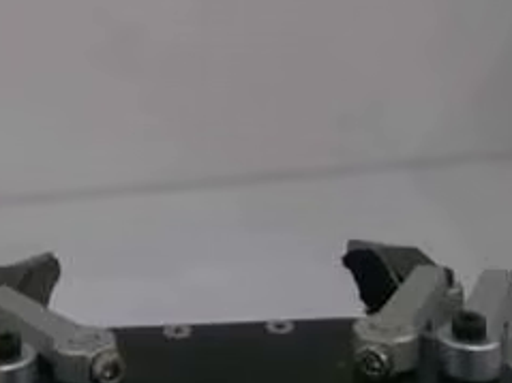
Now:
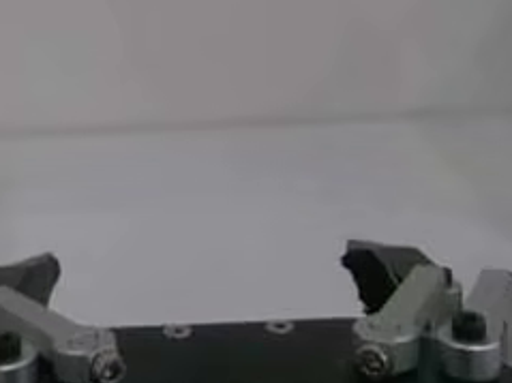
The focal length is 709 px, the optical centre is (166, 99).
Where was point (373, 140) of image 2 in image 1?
[371, 195]
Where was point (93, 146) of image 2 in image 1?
[100, 210]
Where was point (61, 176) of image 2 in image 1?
[69, 243]
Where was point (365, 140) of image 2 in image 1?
[363, 195]
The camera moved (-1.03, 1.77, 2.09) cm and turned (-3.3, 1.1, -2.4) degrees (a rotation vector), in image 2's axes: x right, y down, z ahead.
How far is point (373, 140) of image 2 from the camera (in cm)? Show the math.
Same point in image 1: (371, 195)
Lens distortion: small
Corrected for the turn = (371, 195) rotated by (3.3, -1.1, 2.4) degrees = (352, 161)
Disparity in x = 352 - 373 = -21 px
Pixels from centre = 352 - 166 = 186 px
Depth = (focal length * move right - pixels from centre * move ahead) / disparity = (709 * (-1.03) - 186 * 2.09) / (-21) = (-730.27 - 388.74) / (-21) = -1119.01 / (-21) = 53.3 cm
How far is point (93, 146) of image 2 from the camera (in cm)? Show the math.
Same point in image 1: (100, 210)
Lens distortion: small
Corrected for the turn = (100, 210) rotated by (3.3, -1.1, 2.4) degrees = (83, 166)
Disparity in y = 166 - 146 = 20 px
Pixels from centre = 166 - 99 = 67 px
Depth = (focal length * move down - pixels from centre * move ahead) / disparity = (709 * 1.77 - 67 * 2.09) / 20 = (1254.93 - 140.03) / 20 = 1114.9 / 20 = 55.7 cm
